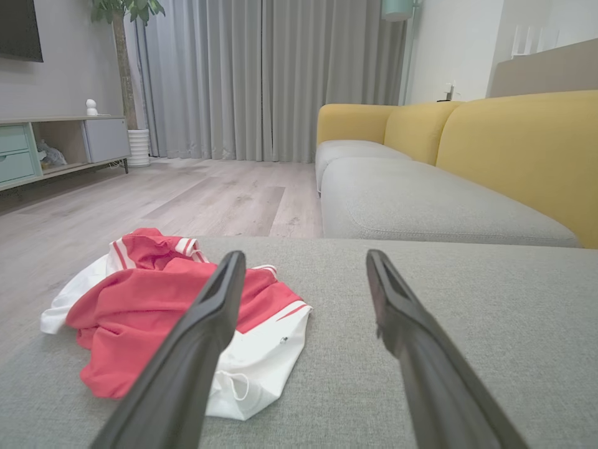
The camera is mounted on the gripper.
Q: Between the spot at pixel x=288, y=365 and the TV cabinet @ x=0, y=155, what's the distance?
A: Approx. 2.19 m
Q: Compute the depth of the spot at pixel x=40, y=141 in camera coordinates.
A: Approx. 2.17 m
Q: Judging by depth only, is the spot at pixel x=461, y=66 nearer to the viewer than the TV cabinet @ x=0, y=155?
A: No
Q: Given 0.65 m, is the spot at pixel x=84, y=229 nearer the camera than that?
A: No
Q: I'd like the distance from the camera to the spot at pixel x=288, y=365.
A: Approx. 0.24 m
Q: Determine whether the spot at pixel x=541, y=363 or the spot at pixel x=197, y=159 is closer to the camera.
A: The spot at pixel x=541, y=363
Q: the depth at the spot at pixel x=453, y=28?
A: Approx. 2.19 m
